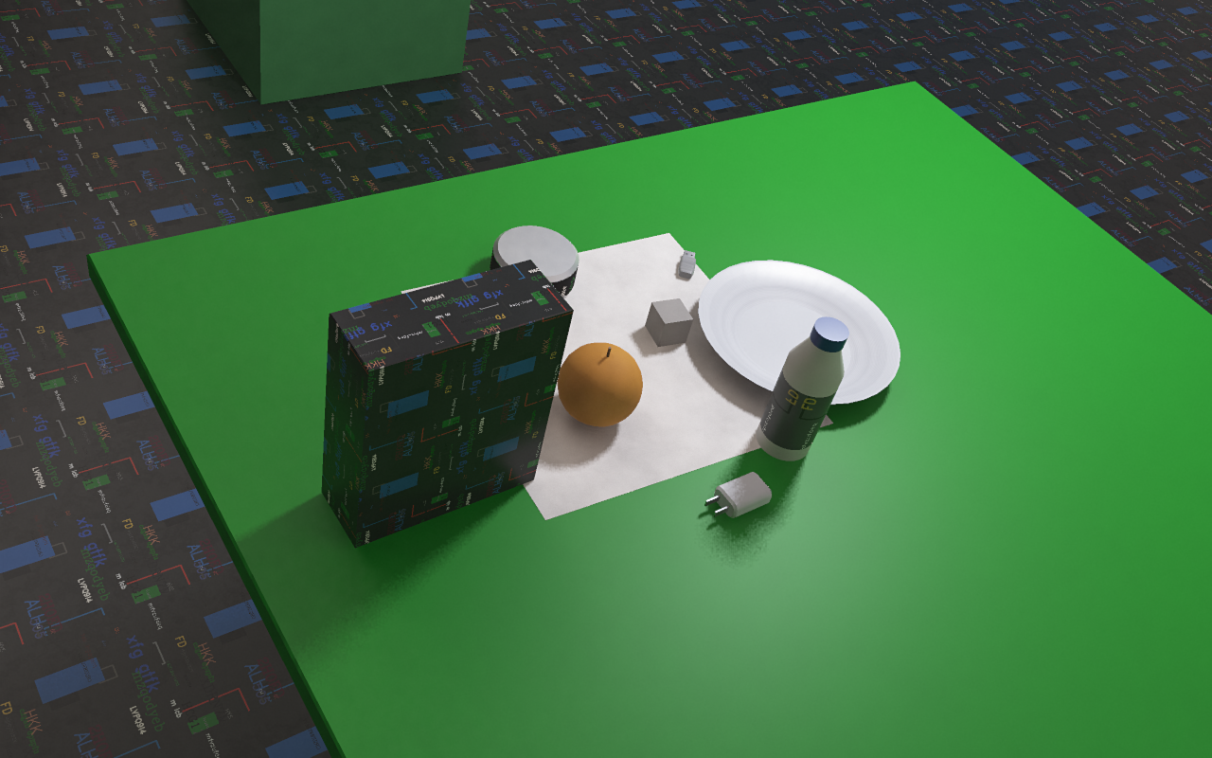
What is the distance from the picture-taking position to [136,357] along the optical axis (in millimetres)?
1016

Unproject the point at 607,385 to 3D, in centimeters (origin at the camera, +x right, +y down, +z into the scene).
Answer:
(0.1, 0.5, 100.6)

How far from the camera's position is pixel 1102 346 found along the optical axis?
1.284 meters

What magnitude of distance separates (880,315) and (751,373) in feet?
0.592

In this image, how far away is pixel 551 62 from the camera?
3148 millimetres

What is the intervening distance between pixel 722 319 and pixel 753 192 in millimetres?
249

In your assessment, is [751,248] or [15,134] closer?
[751,248]

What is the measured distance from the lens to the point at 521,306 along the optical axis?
0.852 m

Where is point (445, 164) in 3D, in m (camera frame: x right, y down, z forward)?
(-0.370, -0.494, 2.734)

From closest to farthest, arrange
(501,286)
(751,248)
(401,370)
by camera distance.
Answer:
1. (401,370)
2. (501,286)
3. (751,248)

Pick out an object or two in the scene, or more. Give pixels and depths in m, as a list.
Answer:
- plug (740, 496): 1.004 m

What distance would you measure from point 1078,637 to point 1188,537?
0.641ft

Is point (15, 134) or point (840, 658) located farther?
point (15, 134)

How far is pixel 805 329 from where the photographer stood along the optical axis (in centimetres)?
120.0

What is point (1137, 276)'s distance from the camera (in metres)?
1.395

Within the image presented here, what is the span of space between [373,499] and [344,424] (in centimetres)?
6.7

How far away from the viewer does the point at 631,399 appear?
101.9 centimetres

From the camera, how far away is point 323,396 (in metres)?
1.016
